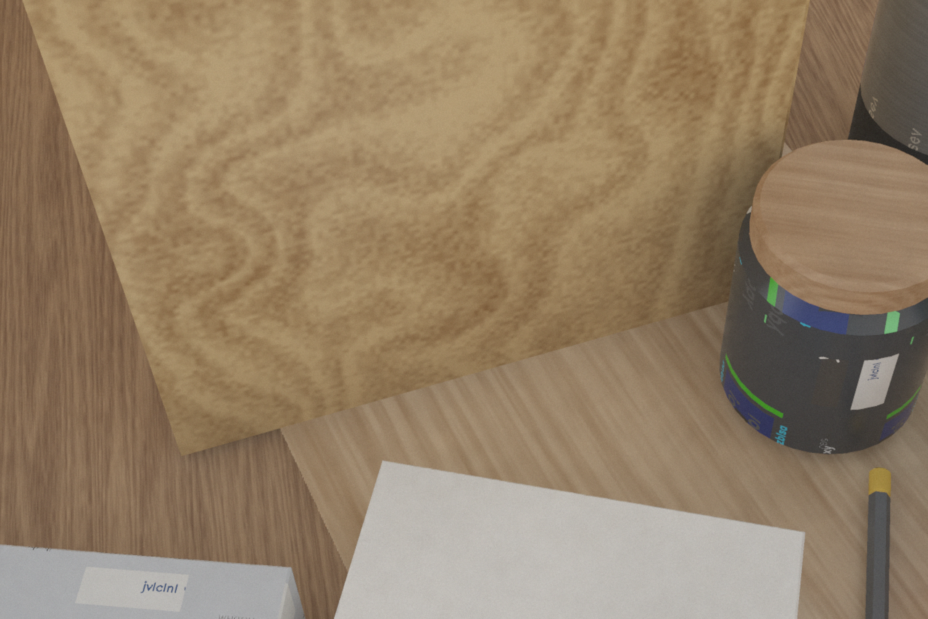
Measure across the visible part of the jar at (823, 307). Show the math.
Actual size ≈ 10.9 cm
Endpoints: (823, 141), (823, 453)
Size in the image = 453 - 141 = 312 px
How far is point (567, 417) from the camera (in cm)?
53.9
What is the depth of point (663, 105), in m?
0.475
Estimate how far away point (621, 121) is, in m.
0.474
